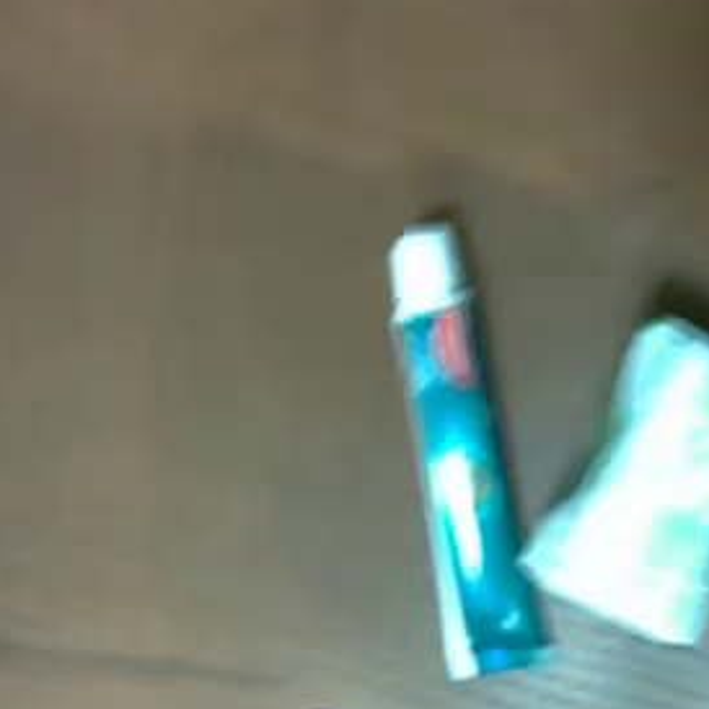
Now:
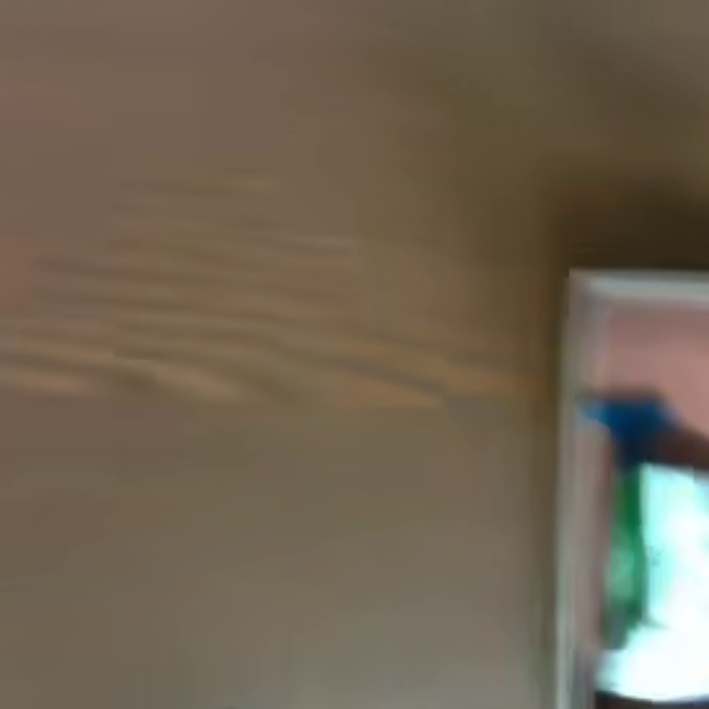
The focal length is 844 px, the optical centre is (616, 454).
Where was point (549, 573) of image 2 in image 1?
out of view
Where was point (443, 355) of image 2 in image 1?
out of view
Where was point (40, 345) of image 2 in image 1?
[348, 98]
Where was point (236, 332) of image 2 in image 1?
[591, 103]
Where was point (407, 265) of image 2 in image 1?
out of view
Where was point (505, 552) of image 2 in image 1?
out of view
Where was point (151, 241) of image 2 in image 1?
out of view
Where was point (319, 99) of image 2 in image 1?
out of view
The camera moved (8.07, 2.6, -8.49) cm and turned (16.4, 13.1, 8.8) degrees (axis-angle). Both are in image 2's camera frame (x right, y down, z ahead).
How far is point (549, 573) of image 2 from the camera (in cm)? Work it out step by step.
Same point in image 1: out of view, so can't triangulate
Depth by eye ≈ 35.4 cm
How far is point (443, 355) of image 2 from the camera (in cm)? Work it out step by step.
Same point in image 1: out of view, so can't triangulate
Depth by eye ≈ 36.0 cm
